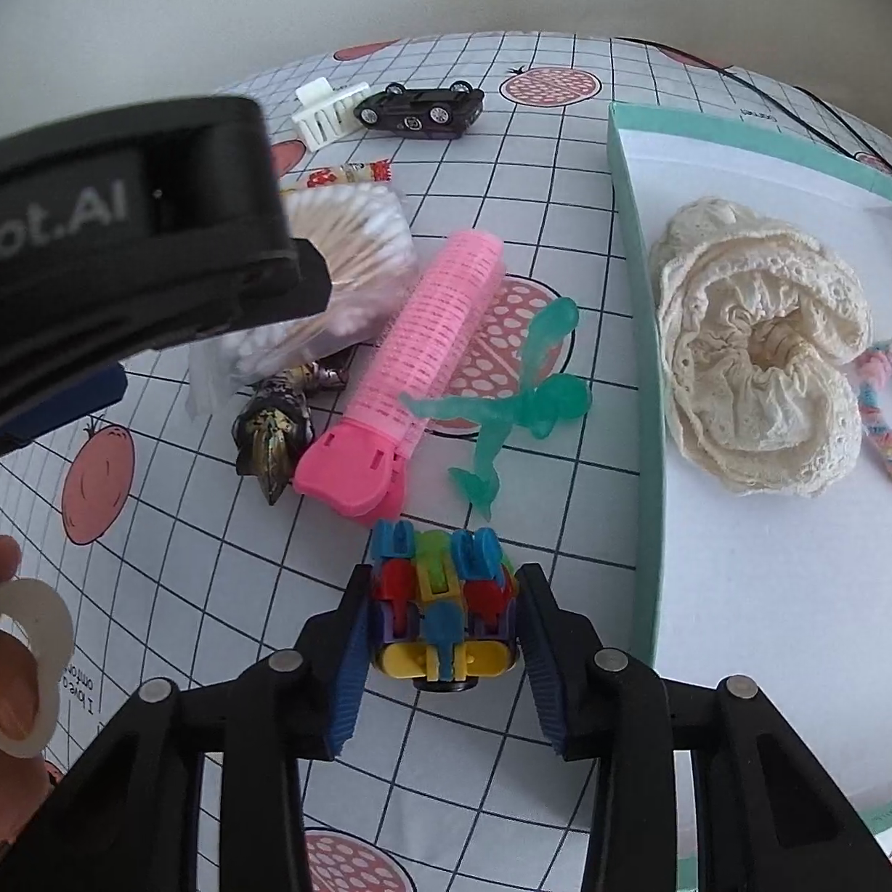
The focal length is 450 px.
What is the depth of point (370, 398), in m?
0.128
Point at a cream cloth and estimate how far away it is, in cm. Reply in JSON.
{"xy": [759, 313], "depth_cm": 9.7}
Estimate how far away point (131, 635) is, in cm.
15.1
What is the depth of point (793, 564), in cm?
10.9
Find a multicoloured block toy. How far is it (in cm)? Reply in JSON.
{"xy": [444, 591], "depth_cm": 9.8}
